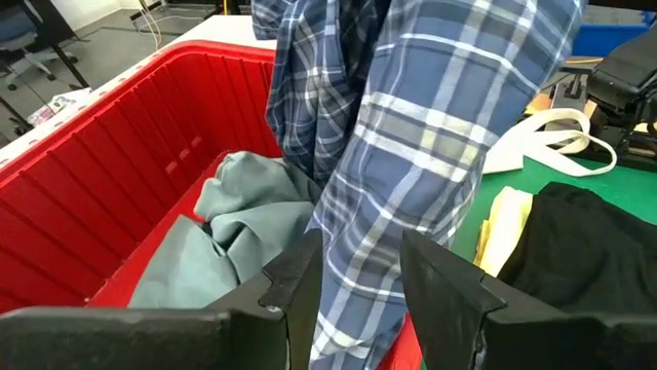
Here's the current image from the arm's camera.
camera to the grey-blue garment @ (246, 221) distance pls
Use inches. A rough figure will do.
13 inches
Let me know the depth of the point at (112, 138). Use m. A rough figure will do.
0.41 meters
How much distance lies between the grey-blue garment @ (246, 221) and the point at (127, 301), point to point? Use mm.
227 millimeters
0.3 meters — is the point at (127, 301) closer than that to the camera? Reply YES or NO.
NO
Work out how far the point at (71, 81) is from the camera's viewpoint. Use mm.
2886 millimeters
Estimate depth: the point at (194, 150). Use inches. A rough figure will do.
21 inches
